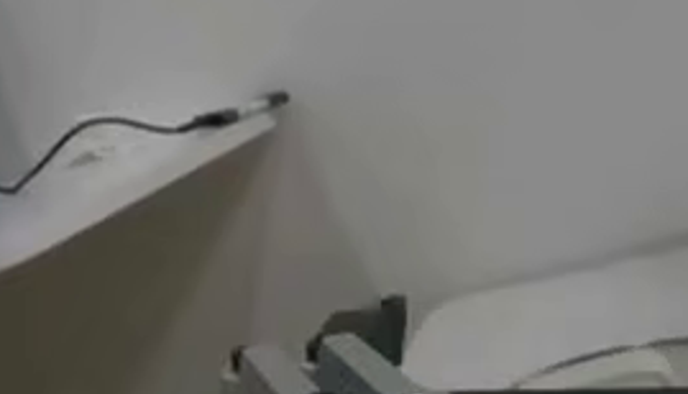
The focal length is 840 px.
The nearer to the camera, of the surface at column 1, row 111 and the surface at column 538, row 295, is the surface at column 538, row 295.
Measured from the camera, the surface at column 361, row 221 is 779 mm away.
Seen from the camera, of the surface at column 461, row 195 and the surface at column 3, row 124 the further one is the surface at column 3, row 124.
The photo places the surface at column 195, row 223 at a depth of 832 mm.
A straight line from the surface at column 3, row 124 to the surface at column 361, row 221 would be 354 mm long.
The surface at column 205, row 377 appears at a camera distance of 880 mm.
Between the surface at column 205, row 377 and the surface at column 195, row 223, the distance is 156 mm.
